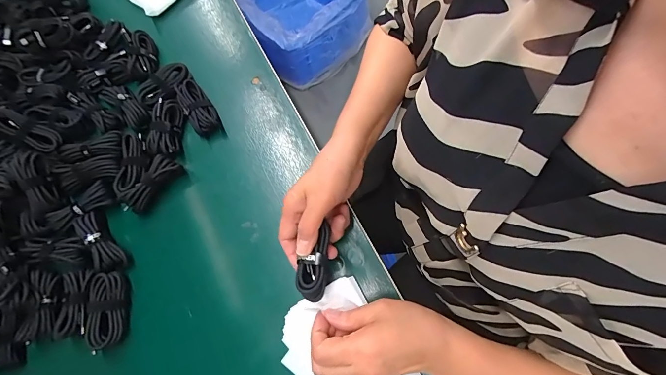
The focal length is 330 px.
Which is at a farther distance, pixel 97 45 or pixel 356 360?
pixel 97 45

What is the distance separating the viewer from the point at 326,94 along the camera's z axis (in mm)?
1364

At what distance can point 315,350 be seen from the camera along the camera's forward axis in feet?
0.943

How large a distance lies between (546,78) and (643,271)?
0.113m

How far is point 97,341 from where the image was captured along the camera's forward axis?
351 millimetres

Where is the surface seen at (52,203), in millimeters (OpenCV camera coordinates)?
(-336, 19, 395)

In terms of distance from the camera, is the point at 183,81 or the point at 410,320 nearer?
the point at 410,320

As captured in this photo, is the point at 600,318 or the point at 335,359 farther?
the point at 335,359

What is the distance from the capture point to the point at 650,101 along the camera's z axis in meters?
0.147

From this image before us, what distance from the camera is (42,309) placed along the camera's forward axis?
0.372 m

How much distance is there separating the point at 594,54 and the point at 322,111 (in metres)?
1.283

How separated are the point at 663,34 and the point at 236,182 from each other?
385 millimetres

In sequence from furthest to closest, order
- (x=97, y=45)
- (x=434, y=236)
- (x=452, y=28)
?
1. (x=97, y=45)
2. (x=434, y=236)
3. (x=452, y=28)

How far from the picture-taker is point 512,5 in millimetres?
200

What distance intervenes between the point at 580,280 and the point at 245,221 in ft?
1.073

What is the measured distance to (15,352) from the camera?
1.194ft

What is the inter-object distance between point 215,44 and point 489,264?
1.480 feet

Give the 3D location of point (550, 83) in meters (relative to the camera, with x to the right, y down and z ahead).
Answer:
(0.124, -0.059, 0.184)

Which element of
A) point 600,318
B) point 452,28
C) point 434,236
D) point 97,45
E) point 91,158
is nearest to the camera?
point 600,318

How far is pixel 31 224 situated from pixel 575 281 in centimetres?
54.2

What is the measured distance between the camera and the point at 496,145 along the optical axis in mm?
219

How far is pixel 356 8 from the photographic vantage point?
1.128m

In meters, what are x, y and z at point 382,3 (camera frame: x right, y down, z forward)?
(0.343, -1.275, 2.237)
